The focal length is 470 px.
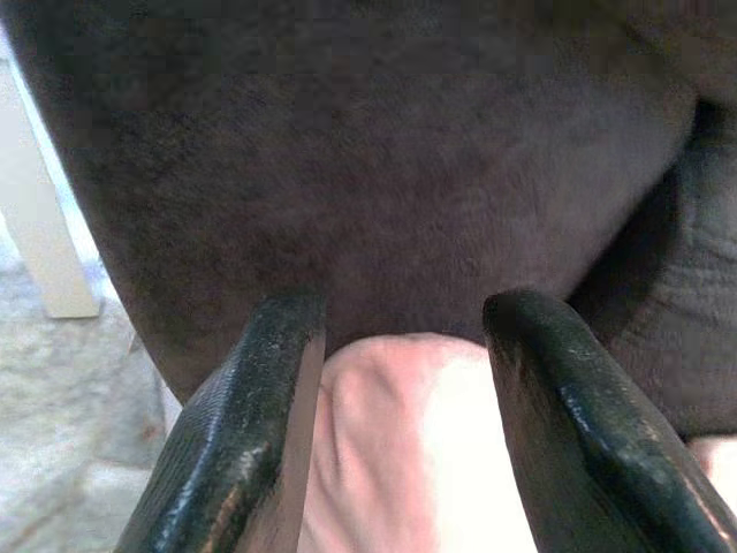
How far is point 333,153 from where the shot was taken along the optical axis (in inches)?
5.79

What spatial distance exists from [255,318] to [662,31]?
0.132 m

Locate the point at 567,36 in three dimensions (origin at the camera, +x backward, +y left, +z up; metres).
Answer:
(-0.129, -0.055, 0.066)

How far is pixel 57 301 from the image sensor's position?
0.506 m

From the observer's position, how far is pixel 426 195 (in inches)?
6.42

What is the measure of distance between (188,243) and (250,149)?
0.052 meters

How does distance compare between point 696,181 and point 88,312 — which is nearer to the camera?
point 696,181

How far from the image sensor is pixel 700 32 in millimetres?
121

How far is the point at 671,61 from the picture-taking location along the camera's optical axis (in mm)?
140

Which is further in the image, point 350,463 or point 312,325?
point 350,463

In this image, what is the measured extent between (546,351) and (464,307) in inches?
5.30

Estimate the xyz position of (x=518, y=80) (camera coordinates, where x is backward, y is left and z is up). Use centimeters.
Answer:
(-13.7, -4.5, 5.7)

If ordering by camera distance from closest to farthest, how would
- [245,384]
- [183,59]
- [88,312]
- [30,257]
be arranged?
[245,384] < [183,59] < [30,257] < [88,312]

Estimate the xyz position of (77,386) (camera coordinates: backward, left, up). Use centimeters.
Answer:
(-48.8, 30.6, -12.1)

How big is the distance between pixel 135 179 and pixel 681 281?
208 millimetres

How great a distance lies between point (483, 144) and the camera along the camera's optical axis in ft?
0.501

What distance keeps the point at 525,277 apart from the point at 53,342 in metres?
0.531

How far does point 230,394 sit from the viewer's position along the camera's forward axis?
2.38 inches

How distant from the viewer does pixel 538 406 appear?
7.0cm

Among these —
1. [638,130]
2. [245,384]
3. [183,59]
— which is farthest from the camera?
[638,130]

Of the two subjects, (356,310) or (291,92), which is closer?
(291,92)

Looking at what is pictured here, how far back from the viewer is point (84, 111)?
0.457 feet

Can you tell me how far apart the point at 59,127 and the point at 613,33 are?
16.7cm
